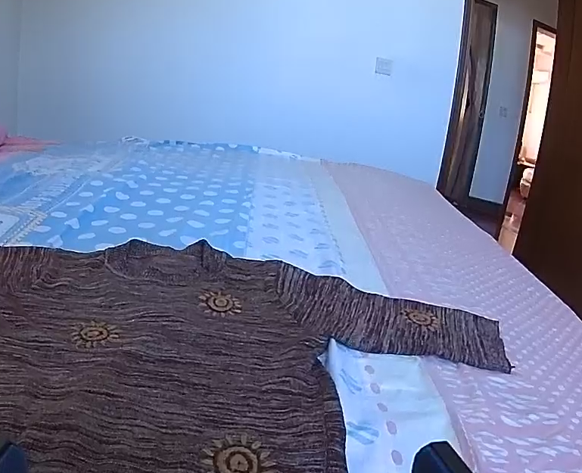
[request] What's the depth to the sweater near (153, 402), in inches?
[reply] Around 15.0 in.
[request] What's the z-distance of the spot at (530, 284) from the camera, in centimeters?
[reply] Around 82.0 cm.
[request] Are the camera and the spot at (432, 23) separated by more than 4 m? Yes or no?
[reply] No.
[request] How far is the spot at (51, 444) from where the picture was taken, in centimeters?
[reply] Around 31.0 cm.
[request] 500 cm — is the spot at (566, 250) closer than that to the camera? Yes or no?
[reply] Yes.
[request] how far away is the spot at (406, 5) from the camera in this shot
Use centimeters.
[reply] Around 233.2 cm.
